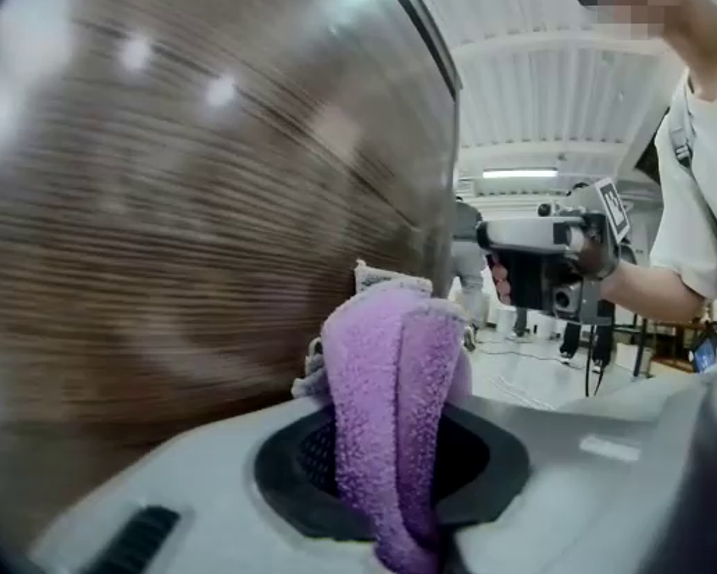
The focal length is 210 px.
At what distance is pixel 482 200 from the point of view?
374.5cm

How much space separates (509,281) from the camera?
16.9 centimetres

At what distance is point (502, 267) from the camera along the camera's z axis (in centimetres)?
16.6

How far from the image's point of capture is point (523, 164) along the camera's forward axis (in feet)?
8.051

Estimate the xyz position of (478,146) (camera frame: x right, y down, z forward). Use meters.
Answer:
(1.857, -2.230, 2.620)

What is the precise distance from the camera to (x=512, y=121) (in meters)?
1.911

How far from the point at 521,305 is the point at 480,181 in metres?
4.521

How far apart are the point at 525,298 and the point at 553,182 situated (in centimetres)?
463.8

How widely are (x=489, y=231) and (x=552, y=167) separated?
3812 mm

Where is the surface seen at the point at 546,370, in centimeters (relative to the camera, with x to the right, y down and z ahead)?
(128.9, 59.3, 107.7)

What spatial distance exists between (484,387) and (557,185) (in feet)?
14.020

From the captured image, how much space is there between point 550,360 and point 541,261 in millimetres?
1934

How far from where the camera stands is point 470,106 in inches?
76.13

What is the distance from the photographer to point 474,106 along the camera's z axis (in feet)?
6.280

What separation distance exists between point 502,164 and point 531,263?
3872mm

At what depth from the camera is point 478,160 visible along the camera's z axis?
2.834 metres

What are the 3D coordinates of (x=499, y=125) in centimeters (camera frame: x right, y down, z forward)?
(189.1, -223.2, 207.0)

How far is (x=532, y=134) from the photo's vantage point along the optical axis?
195.3cm
